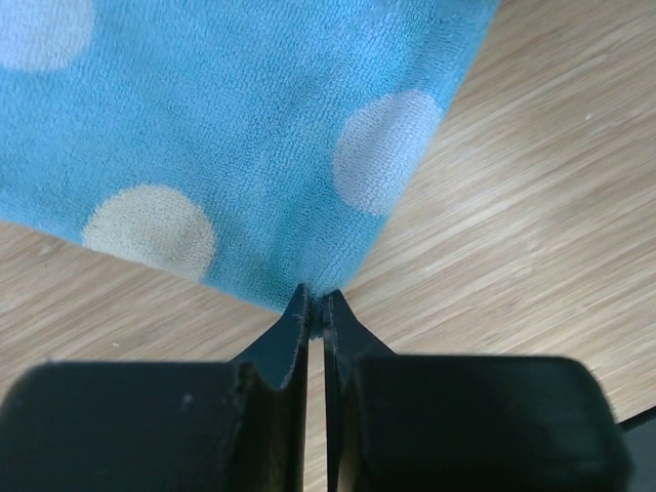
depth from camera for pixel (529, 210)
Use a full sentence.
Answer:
Along the camera's viewing axis, pixel (529, 210) is 0.171 meters out.
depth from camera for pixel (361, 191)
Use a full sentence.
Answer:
Along the camera's viewing axis, pixel (361, 191) is 0.147 meters out.
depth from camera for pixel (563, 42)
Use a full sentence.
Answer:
Along the camera's viewing axis, pixel (563, 42) is 0.156 meters out.
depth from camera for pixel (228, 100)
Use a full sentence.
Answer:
Along the camera's viewing axis, pixel (228, 100) is 0.145 meters out.
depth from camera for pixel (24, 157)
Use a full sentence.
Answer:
Along the camera's viewing axis, pixel (24, 157) is 0.144 meters out.
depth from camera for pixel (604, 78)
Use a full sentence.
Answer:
Along the camera's viewing axis, pixel (604, 78) is 0.160 meters out.
